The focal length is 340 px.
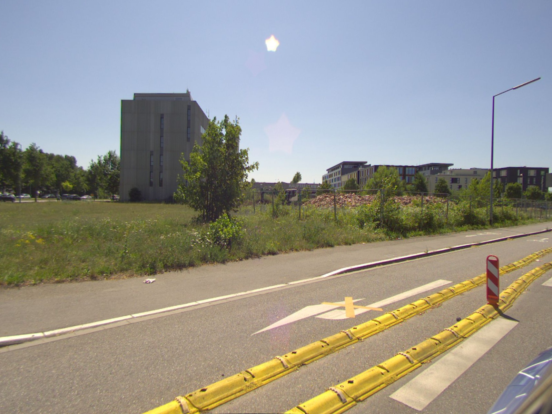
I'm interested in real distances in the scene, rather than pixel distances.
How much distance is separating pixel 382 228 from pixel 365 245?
2.93 m

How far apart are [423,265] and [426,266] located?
0.11m

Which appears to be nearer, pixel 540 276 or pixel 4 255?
pixel 4 255

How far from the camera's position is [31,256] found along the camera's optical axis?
6.65 meters

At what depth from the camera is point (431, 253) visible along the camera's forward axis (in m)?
10.7

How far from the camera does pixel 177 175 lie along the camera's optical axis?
629 inches

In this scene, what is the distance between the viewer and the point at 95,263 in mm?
6625

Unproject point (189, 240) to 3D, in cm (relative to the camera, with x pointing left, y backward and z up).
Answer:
(210, -822, -79)

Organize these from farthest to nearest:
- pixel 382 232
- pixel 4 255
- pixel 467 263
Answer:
pixel 382 232
pixel 467 263
pixel 4 255

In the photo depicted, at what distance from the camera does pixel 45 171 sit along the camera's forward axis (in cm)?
5850

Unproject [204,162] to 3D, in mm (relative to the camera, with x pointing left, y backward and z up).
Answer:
(3215, -15197, 1925)

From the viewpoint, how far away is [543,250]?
37.7 feet

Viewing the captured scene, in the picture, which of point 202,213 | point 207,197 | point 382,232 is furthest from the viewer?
point 207,197

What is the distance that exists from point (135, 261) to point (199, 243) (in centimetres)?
171

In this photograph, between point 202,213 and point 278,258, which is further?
point 202,213

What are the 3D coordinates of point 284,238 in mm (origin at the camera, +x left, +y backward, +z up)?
(-240, -10371, -918)

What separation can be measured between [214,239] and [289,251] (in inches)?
85.6

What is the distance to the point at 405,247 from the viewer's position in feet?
37.4

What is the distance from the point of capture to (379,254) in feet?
32.3

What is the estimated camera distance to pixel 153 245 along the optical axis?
8340 millimetres

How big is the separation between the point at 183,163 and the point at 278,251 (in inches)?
356

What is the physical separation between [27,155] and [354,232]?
64.7 m

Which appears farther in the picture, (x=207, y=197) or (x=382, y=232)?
(x=207, y=197)
